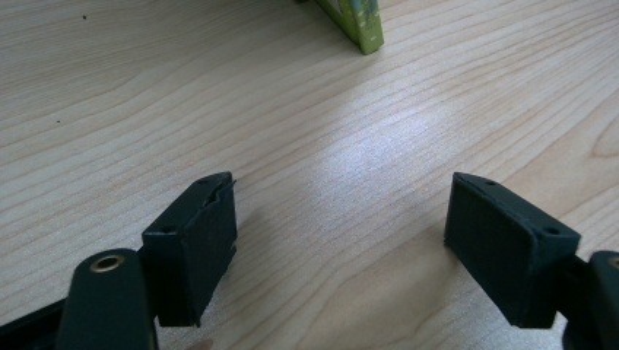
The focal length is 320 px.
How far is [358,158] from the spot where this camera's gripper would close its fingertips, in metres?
0.016

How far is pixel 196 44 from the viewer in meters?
0.149

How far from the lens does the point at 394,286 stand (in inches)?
3.77

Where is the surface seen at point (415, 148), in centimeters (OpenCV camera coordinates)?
(4.0, -1.0, 12.0)

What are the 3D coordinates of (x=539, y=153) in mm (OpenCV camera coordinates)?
(87, -8, 119)

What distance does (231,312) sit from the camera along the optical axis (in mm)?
92

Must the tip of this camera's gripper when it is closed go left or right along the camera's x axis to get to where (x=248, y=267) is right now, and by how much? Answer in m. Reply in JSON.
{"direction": "left", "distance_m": 0.030}

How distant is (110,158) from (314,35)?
10.4 centimetres

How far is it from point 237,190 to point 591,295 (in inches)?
3.74

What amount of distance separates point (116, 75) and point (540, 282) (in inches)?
6.48

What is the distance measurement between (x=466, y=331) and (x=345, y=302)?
0.035 meters

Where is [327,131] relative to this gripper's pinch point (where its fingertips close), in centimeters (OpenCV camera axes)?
(-0.4, -2.4, 1.1)

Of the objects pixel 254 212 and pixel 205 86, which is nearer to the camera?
pixel 254 212

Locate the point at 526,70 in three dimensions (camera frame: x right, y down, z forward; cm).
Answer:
(9.7, -4.7, 14.0)

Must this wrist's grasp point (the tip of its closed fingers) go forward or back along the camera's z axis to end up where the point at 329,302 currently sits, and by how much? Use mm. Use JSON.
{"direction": "back", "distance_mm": 19}

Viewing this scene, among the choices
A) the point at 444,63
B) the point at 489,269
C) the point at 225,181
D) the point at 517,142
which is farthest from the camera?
the point at 444,63

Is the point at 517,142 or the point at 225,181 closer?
the point at 225,181

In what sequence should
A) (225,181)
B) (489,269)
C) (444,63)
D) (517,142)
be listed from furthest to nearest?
(444,63) → (517,142) → (225,181) → (489,269)

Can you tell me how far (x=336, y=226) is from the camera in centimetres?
10.5

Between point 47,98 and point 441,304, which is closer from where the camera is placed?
point 441,304

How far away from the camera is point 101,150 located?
0.120 m

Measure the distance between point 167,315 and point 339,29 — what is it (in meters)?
0.140

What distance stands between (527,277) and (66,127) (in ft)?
0.517

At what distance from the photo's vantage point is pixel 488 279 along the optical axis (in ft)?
0.224

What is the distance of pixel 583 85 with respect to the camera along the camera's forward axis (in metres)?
0.135

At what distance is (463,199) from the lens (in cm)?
7.8

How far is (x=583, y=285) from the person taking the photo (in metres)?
0.053
